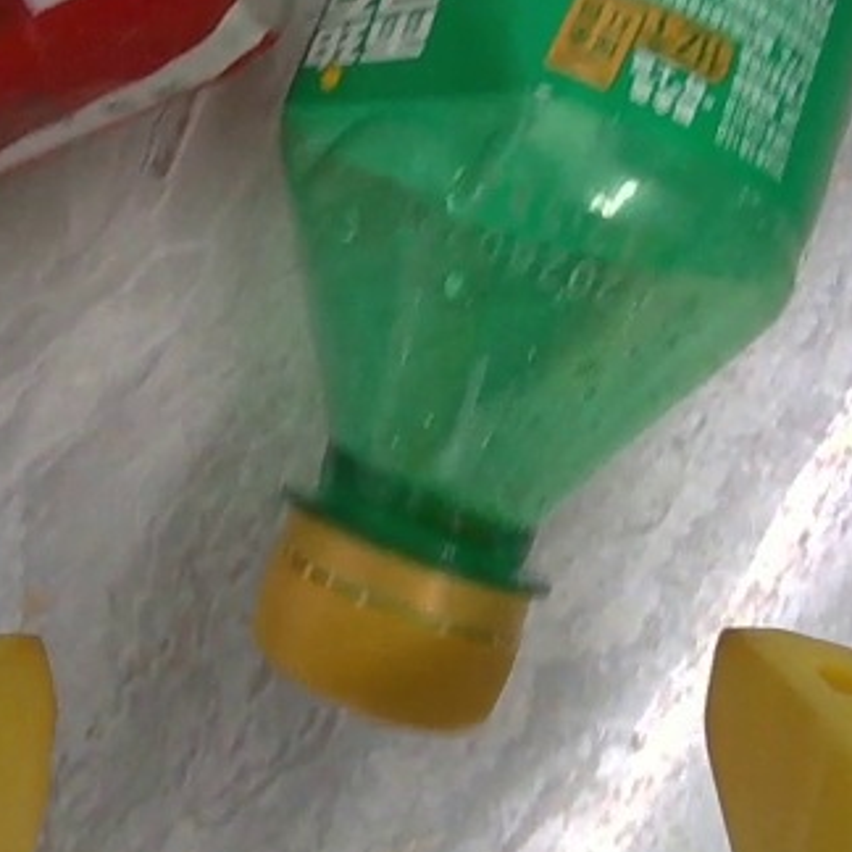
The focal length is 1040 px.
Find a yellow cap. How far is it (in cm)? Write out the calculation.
Location: (406, 642)
Endpoints: (264, 587), (506, 676)
Apparent span = √((506 − 264)² + (676 − 587)²) = 258 px
Physical span ≈ 2.8 cm
Distance from the camera = focal length × physical span ÷ apparent span = 1040 × 2.8 ÷ 258 = 11.3 cm
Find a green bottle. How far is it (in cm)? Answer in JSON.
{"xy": [569, 106], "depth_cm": 9.3}
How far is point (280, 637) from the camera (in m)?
0.109
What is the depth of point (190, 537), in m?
0.150
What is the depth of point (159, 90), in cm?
11.6
